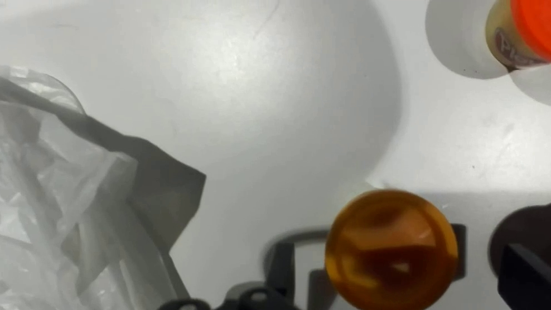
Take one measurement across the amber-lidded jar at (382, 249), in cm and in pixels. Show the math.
Actual size ~ 5.2 cm
Endpoints: (332, 224), (450, 283)
Apparent size = sqrt((450 - 332)**2 + (283 - 224)**2) = 132 px
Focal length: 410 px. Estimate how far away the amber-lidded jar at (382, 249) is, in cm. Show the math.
Distance from the camera = focal length * actual size / apparent size = 410 * 5.2 / 132 = 16.2 cm
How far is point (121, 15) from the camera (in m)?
0.202
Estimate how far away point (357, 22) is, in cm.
19.5
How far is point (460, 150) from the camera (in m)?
0.202
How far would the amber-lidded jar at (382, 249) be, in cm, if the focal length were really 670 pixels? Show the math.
Distance from the camera = focal length * actual size / apparent size = 670 * 5.2 / 132 = 26.4 cm
